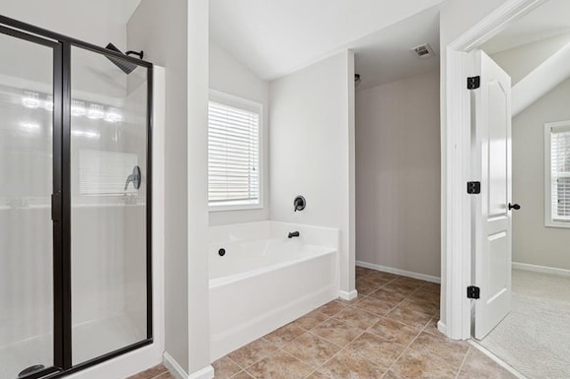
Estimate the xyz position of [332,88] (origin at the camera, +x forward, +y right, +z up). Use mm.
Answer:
(2989, 499, 1057)

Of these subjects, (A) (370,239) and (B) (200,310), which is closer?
(B) (200,310)

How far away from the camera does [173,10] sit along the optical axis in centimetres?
183

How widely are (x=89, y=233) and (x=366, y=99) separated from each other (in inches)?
144

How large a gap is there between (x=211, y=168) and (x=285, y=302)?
5.40 ft

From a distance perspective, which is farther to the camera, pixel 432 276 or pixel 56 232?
pixel 432 276

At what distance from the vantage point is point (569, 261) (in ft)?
11.7

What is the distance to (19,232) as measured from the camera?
75.2 inches

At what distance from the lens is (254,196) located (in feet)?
11.7

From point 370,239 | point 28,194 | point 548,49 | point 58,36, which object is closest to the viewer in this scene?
point 58,36

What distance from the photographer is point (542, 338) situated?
2094mm

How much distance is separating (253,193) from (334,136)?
4.07ft

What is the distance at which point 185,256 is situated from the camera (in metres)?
1.61

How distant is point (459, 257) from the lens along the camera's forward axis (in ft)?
6.78

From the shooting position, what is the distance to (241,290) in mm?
1998

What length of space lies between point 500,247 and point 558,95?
9.20 ft

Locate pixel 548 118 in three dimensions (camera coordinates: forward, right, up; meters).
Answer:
(3.73, 3.43, 0.92)

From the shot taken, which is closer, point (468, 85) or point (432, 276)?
point (468, 85)

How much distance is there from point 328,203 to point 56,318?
2.36 metres

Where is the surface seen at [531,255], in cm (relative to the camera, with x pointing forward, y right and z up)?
(387, 336, -91)

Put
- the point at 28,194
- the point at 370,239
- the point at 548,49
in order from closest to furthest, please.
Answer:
1. the point at 28,194
2. the point at 548,49
3. the point at 370,239

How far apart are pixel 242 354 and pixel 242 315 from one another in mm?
248

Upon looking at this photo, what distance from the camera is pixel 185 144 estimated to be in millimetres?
1632
